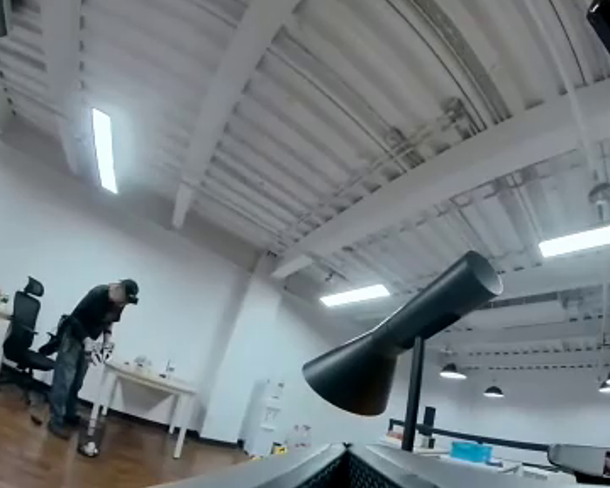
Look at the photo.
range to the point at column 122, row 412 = 8.3 ft.
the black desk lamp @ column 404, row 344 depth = 0.8 ft.
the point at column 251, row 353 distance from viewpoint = 11.3 ft.
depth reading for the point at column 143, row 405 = 8.8 ft.
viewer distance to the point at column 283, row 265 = 11.8 ft.
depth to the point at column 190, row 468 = 5.8 ft.
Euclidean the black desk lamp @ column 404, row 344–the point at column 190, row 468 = 9.0 ft.
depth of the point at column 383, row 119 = 6.0 ft.
